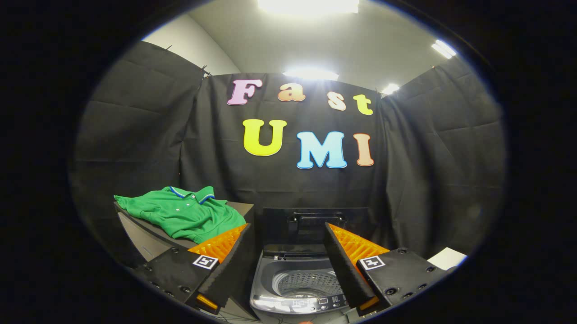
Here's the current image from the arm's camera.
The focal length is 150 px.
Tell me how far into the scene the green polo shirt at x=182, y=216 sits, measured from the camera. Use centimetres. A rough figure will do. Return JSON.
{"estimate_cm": 25}

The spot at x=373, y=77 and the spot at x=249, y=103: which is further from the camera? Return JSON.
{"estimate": "spot at x=373, y=77"}

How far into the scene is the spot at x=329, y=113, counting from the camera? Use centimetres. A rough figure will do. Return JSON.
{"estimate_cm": 110}

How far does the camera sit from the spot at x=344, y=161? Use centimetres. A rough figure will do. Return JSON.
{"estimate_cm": 104}

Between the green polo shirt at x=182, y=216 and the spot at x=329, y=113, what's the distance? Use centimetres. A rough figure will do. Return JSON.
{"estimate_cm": 119}

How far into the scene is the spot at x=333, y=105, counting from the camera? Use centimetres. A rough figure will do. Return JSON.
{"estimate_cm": 112}

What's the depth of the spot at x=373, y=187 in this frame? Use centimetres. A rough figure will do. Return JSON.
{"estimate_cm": 103}

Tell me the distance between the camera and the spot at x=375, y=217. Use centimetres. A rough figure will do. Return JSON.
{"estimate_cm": 101}

